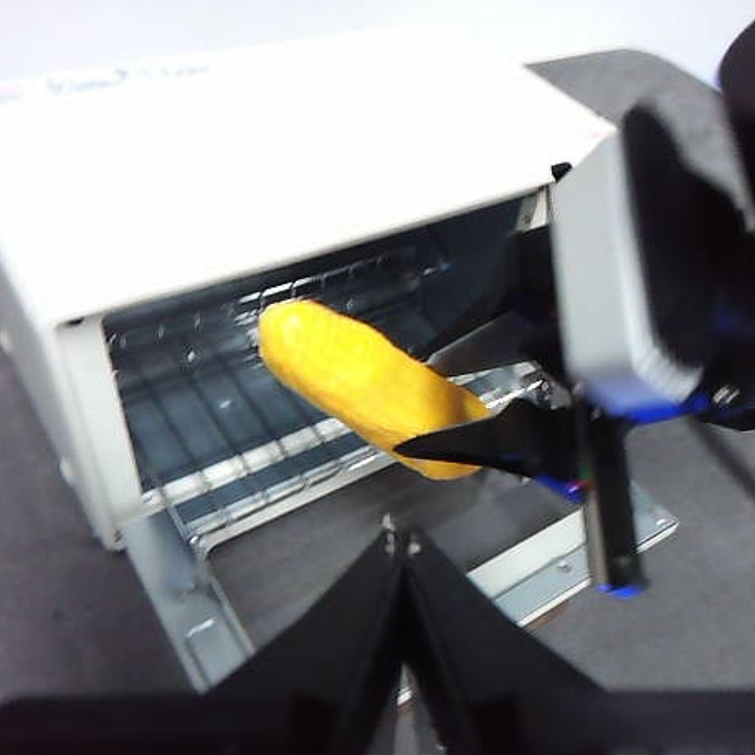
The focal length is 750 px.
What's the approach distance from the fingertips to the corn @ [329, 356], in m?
0.165
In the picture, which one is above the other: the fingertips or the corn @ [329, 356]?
the corn @ [329, 356]
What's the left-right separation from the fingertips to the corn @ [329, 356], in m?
left 0.029
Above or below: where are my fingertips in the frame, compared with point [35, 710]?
above
